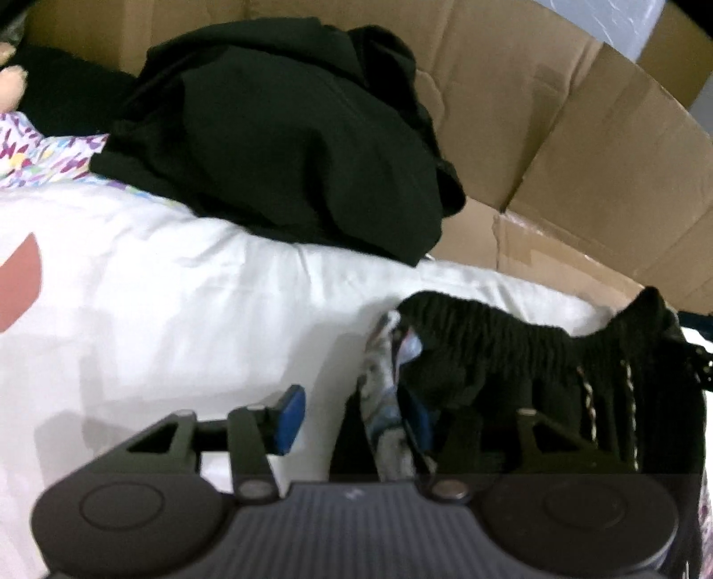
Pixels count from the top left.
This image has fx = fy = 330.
How far does the point at column 192, row 182 lie from the point of view of this shot?
Answer: About 0.193 m.
At what distance from the camera does the point at column 157, row 168 appear?
Answer: Its depth is about 0.191 m.
Depth comparison between the point at column 601, row 502 and the point at column 430, row 64: which is farther?
Answer: I think the point at column 430, row 64.
Compute the depth of the point at column 328, row 461 in camera coordinates.
Answer: Roughly 0.157 m.
How far away from the viewer does the point at column 432, row 171 sit?
Answer: Approximately 0.241 m.
What distance separates the point at column 554, row 309 from the camera?
Answer: That's 0.235 m.
